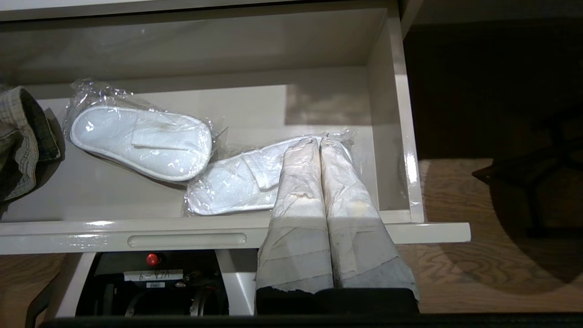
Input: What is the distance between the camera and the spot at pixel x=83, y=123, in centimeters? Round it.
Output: 51
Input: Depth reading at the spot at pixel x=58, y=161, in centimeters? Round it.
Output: 53
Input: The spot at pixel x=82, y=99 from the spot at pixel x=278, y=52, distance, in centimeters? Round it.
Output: 36
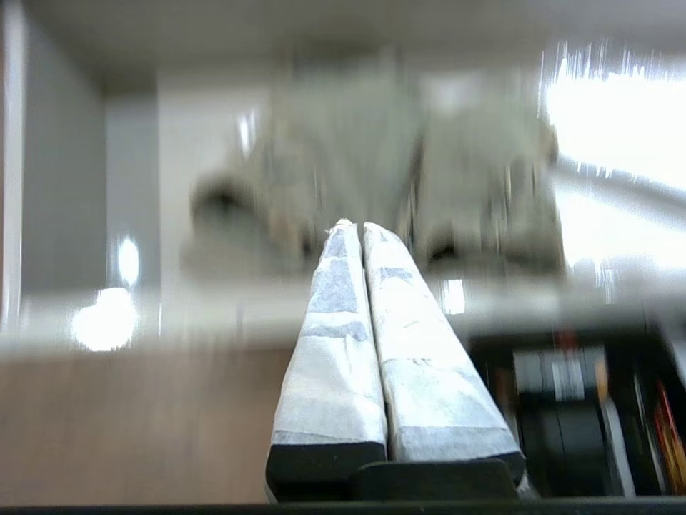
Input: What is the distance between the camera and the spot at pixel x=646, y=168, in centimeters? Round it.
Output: 52
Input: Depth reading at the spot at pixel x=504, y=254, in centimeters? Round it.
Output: 34
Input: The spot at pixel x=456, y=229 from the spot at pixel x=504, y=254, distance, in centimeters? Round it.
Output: 5
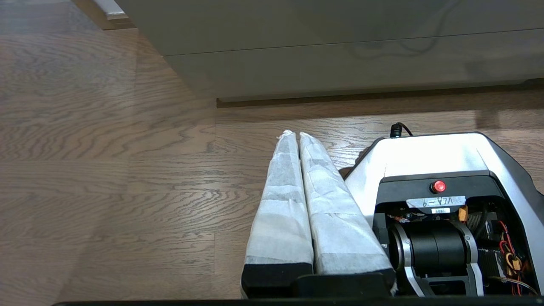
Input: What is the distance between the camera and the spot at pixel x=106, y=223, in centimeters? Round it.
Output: 91
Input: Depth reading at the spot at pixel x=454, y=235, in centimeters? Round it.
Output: 64
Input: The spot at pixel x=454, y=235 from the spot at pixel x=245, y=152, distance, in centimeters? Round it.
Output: 62
